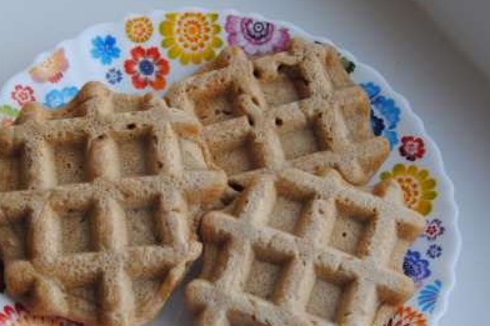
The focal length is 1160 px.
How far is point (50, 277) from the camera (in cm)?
49.0
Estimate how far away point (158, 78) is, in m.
0.566
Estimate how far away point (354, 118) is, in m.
0.549
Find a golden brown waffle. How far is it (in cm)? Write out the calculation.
Pixel: (283, 114)
Edge pixels: (170, 89), (388, 144)
Apparent span = sqrt((388 - 170)^2 + (144 - 89)^2) = 225 px
Actual span: about 10.5 cm
Distance = focal length * actual span / apparent span = 1160 * 10.5 / 225 = 54.1 cm
